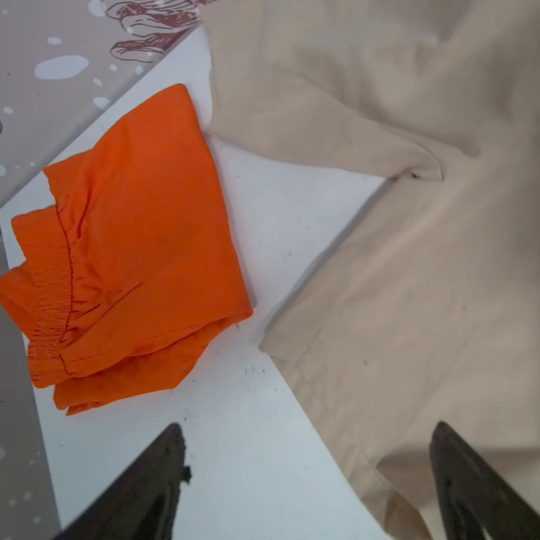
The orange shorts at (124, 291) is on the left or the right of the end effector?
left
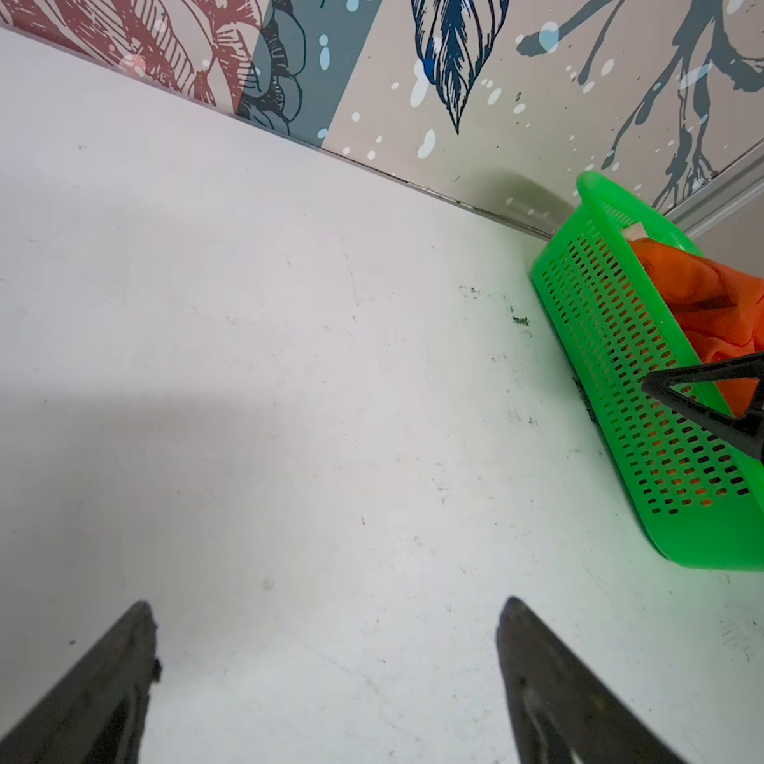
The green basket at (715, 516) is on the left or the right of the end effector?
right
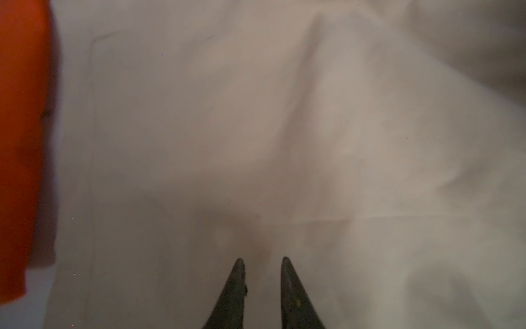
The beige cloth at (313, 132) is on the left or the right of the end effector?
right
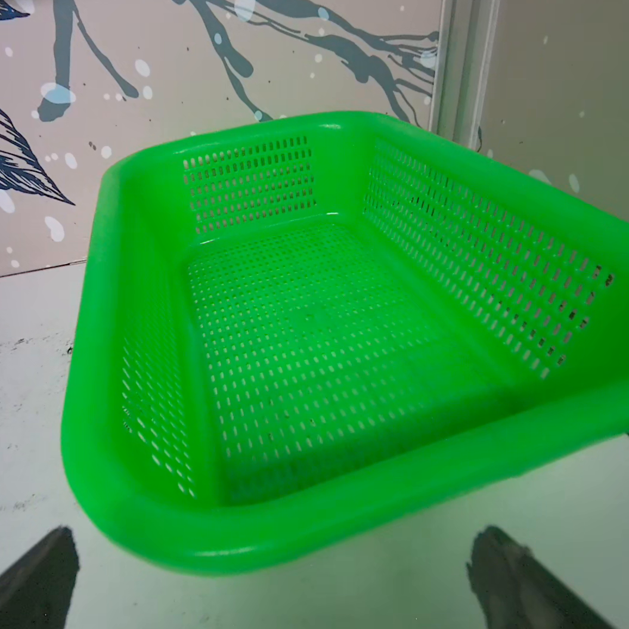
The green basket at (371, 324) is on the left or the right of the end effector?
right
